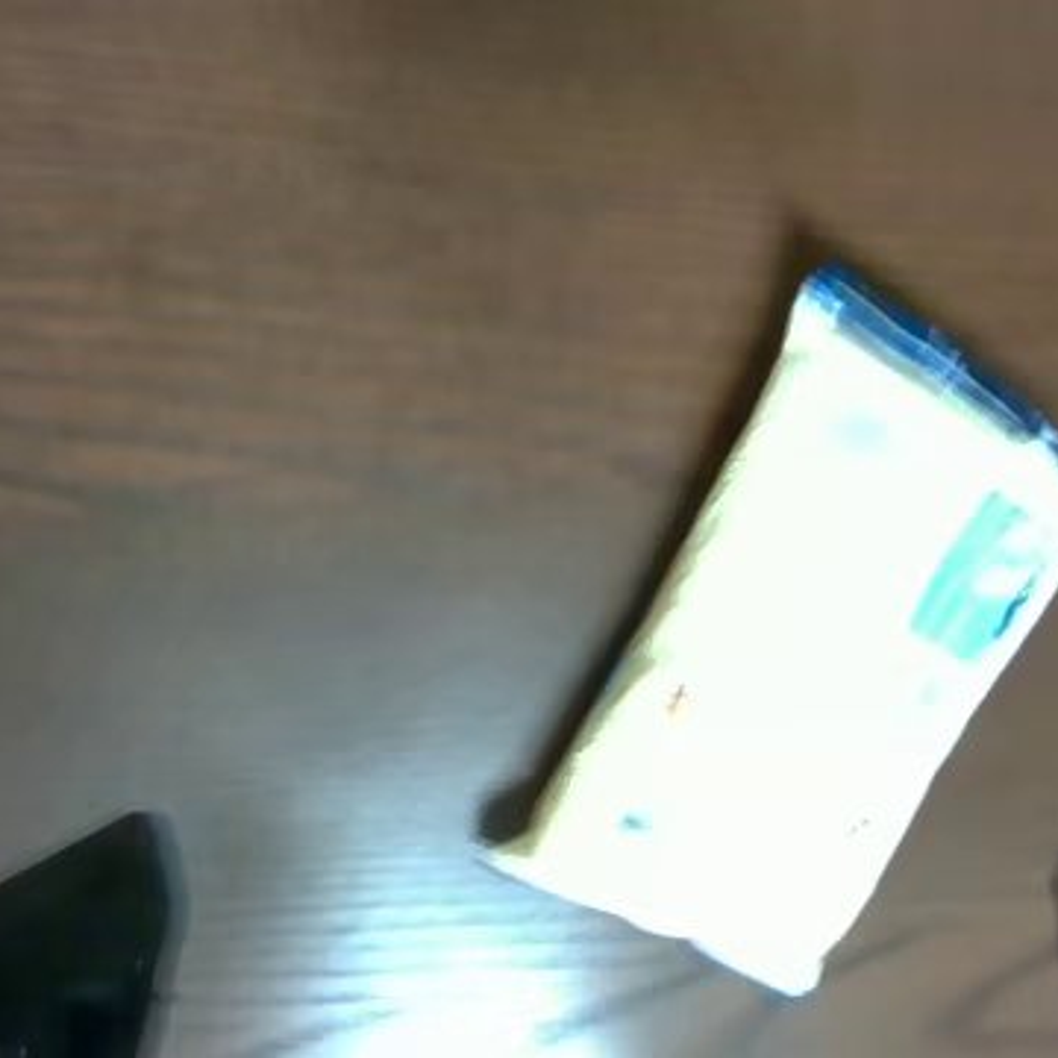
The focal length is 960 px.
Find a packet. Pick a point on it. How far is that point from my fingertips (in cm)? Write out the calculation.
Where the fingertips would meet: pixel (603, 869), depth ≈ 9.5 cm
Packet: pixel (903, 515), depth ≈ 30.7 cm
Forward = object depth − fingertip depth = 30.7 − 9.5 = 21.2 cm
Right of the fingertips ≈ 9.4 cm
Down from the fingertips ≈ -3.9 cm
Straight-line distance = √(forward² + right² + down²) = √(21.2² + 9.4² + (-3.9)²) = 23.5 cm
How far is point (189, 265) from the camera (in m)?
0.288
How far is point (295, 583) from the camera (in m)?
0.307
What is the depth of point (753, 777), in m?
0.316
